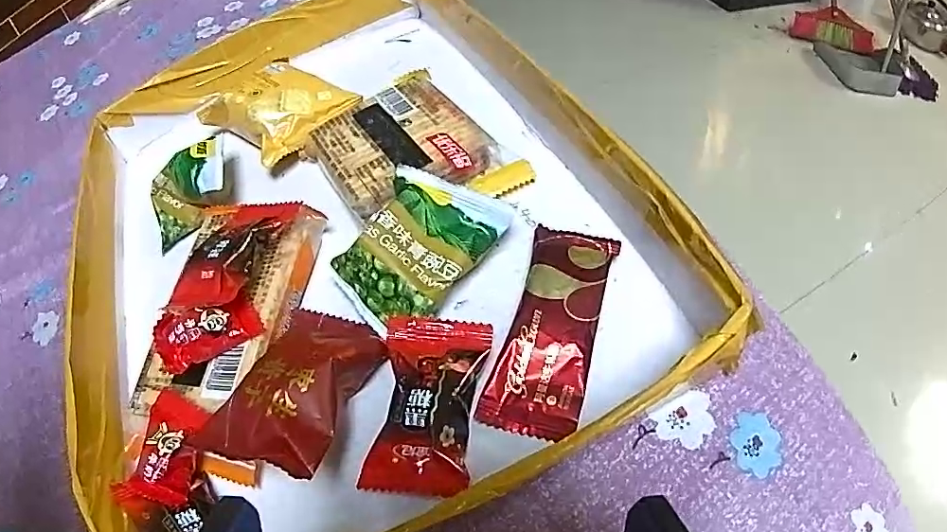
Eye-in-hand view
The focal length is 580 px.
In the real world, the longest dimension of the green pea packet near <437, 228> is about 0.064 m.
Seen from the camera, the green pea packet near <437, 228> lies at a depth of 0.224 m.
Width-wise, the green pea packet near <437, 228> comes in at 0.040 m.
